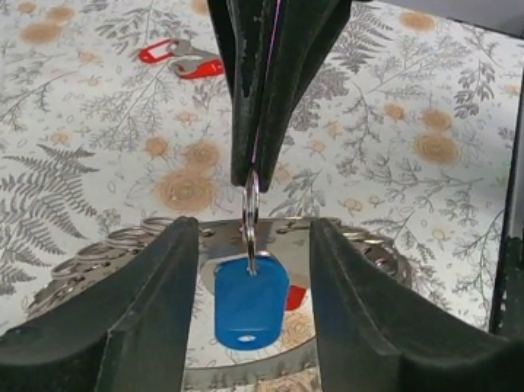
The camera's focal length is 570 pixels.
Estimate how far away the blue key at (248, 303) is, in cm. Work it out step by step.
True span ≈ 2.1 cm
Edges: (215, 303), (285, 303)
Span in pixels = 285 − 215 = 70 px
Depth = focal length × true span / span in pixels = 570 × 2.1 / 70 = 17.1 cm
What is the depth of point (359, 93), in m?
0.547
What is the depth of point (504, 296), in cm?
39.2
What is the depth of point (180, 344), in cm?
12.1
